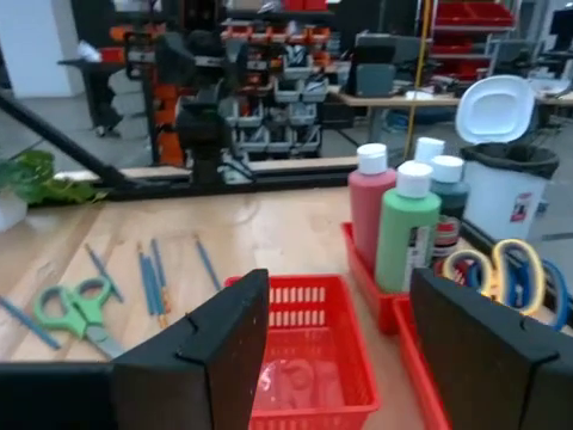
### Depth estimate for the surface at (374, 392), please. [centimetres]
Looks like 25cm.

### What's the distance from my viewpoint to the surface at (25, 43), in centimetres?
The surface at (25, 43) sits about 378cm away.

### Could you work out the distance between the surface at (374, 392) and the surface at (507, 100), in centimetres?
Estimated: 216cm.

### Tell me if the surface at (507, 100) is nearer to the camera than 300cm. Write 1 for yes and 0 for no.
1

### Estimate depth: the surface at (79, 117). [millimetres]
4022mm, roughly.

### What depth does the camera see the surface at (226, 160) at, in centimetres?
71cm or so.

